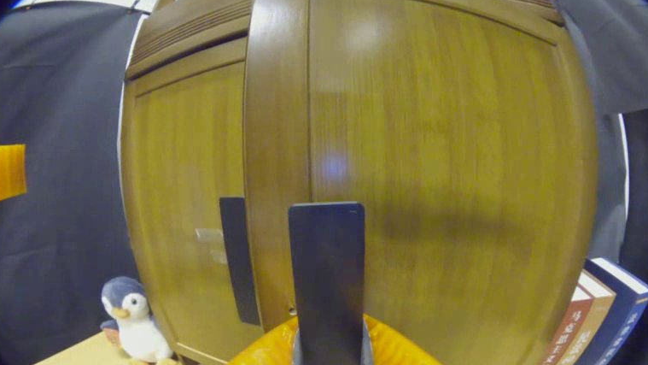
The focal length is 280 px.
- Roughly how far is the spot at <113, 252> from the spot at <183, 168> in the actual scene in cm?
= 74.2
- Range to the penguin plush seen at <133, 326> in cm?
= 35.6
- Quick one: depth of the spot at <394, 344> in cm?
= 9.6
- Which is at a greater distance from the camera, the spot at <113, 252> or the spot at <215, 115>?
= spot at <113, 252>
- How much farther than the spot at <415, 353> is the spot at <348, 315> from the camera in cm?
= 2.0
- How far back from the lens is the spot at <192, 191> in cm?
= 28.2
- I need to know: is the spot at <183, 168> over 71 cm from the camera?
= no
